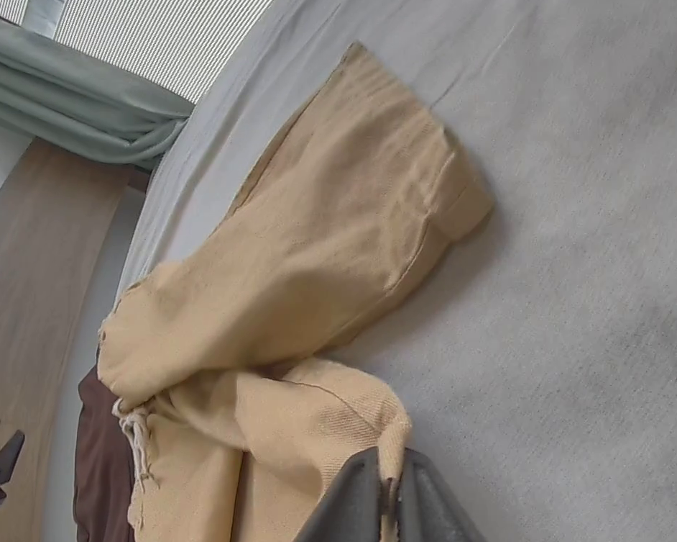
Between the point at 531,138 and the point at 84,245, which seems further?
the point at 84,245

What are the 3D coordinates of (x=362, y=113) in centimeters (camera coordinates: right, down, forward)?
(1.2, -8.9, 20.1)

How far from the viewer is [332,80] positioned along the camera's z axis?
28.5 cm

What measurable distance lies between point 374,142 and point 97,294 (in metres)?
1.162

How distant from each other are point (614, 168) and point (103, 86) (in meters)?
1.415

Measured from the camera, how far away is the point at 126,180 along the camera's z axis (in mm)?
1278

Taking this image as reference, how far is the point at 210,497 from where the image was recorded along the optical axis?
21.1 centimetres

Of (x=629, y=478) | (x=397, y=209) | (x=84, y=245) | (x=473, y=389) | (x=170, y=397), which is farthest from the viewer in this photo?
(x=84, y=245)

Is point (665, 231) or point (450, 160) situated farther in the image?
point (450, 160)

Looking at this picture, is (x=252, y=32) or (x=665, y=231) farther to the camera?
(x=252, y=32)

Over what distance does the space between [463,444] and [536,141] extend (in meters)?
0.115

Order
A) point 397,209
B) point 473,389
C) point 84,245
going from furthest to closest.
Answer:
point 84,245 → point 397,209 → point 473,389

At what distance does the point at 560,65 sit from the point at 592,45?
0.016 metres

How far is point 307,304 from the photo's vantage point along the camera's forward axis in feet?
0.546

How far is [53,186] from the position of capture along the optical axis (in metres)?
1.084

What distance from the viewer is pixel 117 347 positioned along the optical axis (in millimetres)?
367

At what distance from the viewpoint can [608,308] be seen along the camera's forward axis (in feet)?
0.298

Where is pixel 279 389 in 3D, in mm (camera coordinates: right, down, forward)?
(-27, 53, 165)

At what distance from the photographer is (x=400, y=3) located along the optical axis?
25.9 centimetres

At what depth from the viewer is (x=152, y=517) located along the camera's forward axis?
30.8 cm

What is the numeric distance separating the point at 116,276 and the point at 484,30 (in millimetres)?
1244

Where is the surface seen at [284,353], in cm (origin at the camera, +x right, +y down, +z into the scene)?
(-2.7, 4.1, 18.6)

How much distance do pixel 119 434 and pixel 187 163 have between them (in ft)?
1.905
